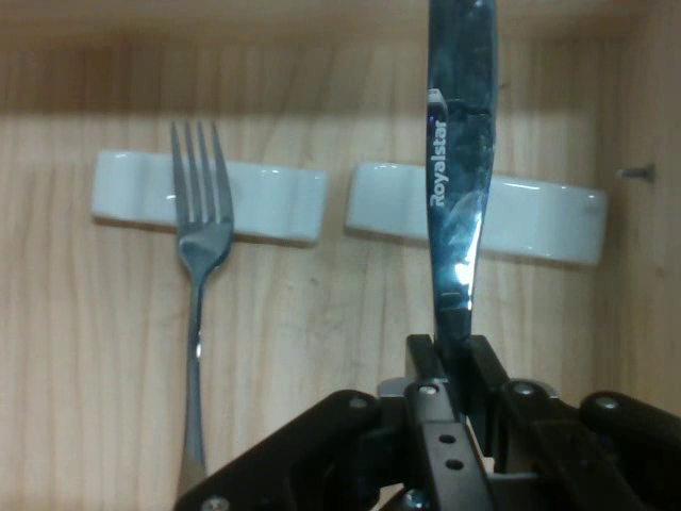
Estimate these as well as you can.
Input: Which of the knife at 460,160 and the point at 192,26 is the camera farther from?
Output: The point at 192,26
Input: At what distance from the camera does the point at 363,95 appear?
Output: Around 0.314 m
Input: Could you figure out which of the point at 425,405 and the point at 86,79 is farther away?
Output: The point at 86,79
Input: Along the viewing direction, how far away is the point at 273,333?
Output: Around 0.314 m
Input: What depth does the camera see the point at 200,365 at?
Output: Around 0.318 m
